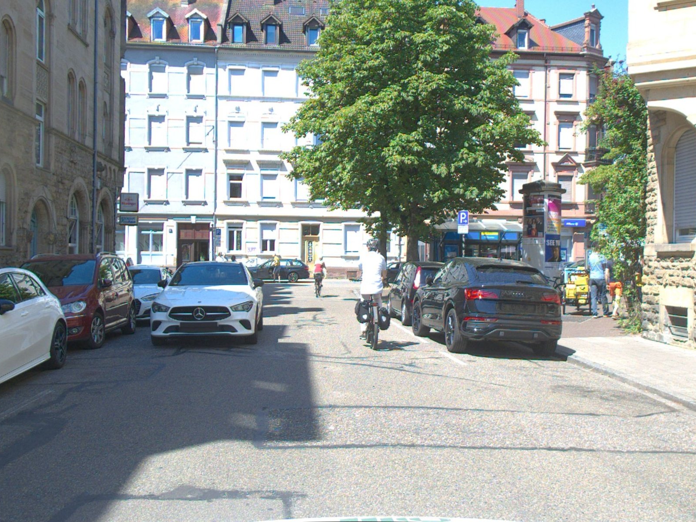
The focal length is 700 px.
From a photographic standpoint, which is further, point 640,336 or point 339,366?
point 640,336

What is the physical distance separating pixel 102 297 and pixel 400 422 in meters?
7.67

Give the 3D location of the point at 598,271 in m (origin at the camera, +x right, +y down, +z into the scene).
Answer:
(6.58, 0.27, 18.37)

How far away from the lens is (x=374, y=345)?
12.0 m

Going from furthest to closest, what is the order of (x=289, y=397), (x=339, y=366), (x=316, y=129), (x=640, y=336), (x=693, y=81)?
(x=316, y=129) > (x=640, y=336) > (x=693, y=81) > (x=339, y=366) > (x=289, y=397)

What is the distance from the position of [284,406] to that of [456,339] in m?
5.40

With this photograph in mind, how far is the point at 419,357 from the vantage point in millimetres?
11047

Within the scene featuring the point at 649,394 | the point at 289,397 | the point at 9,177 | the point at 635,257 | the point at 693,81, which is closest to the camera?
the point at 289,397

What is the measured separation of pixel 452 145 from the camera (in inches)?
912

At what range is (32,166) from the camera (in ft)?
69.5

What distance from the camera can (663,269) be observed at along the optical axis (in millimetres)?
13410

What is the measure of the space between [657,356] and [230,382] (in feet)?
23.0

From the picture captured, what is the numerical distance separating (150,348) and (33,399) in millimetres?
4047

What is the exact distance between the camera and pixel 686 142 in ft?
42.8

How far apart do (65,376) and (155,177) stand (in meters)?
42.3

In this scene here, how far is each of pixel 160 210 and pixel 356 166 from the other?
30861 millimetres

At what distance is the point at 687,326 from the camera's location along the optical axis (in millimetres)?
12716

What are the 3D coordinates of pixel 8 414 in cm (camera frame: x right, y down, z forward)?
(-338, 146, 707)

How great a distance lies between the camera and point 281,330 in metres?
15.1

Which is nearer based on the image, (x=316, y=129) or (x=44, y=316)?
(x=44, y=316)

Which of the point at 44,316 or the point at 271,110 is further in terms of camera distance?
the point at 271,110

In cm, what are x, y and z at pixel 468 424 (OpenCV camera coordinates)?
(112, 144, 649)

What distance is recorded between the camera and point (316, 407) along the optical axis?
7120 millimetres
